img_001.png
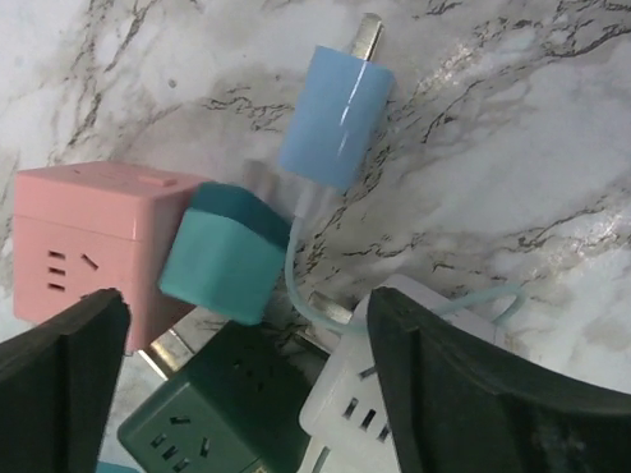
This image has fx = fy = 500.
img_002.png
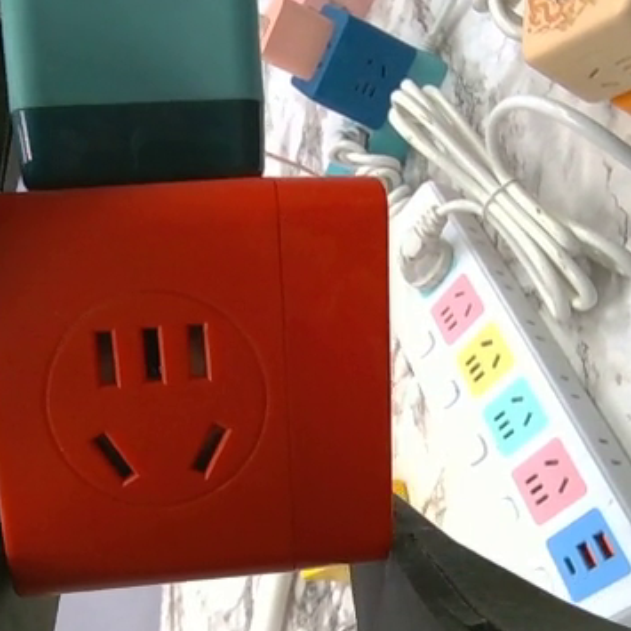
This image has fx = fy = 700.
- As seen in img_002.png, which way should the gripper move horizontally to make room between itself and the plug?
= left
